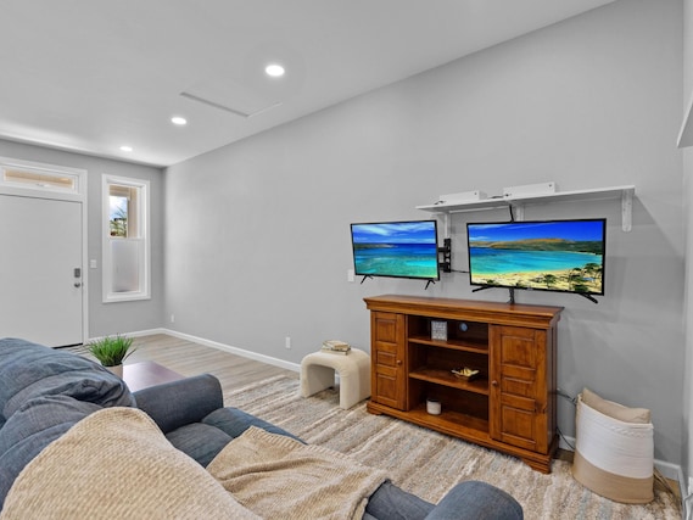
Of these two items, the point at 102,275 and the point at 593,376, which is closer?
the point at 593,376

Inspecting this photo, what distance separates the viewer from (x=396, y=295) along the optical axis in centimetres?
335

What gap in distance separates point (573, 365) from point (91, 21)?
3.83 metres

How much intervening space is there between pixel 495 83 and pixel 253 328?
11.8 ft

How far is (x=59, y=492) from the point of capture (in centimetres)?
67

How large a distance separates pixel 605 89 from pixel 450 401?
7.72 feet

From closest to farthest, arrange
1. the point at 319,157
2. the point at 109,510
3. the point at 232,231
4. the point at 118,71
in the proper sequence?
the point at 109,510 < the point at 118,71 < the point at 319,157 < the point at 232,231

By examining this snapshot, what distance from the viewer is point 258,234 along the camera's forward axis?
4.62 meters

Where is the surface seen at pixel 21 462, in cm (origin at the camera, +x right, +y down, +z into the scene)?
(-71, 44, 81)

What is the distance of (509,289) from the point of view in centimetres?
274

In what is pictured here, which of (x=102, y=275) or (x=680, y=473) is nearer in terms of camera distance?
(x=680, y=473)

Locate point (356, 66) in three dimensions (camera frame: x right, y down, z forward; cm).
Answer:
(7, -156, 312)

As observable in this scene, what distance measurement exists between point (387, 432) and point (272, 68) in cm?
295

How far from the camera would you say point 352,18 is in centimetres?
252

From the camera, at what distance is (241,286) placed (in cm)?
486

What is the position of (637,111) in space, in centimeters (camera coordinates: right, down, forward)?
(171, -88, 235)

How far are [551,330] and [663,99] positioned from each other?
1.47 meters

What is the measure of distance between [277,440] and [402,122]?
108 inches

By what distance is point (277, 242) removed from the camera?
14.4 ft

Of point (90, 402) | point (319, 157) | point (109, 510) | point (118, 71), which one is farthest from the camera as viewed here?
point (319, 157)

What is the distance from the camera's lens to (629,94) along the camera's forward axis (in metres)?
2.37

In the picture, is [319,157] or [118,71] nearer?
[118,71]

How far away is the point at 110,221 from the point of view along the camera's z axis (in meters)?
5.62
